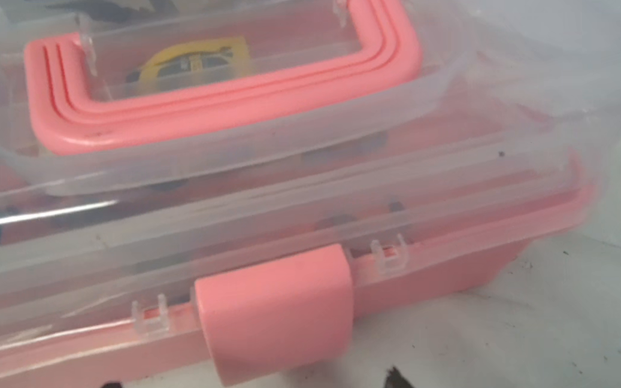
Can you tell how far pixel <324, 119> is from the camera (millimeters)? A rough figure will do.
121 mm
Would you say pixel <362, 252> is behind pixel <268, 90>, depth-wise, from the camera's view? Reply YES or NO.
YES
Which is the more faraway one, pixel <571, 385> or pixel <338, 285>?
pixel <571, 385>
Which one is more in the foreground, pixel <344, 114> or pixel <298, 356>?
pixel <344, 114>
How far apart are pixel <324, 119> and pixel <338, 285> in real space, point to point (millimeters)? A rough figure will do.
46 mm
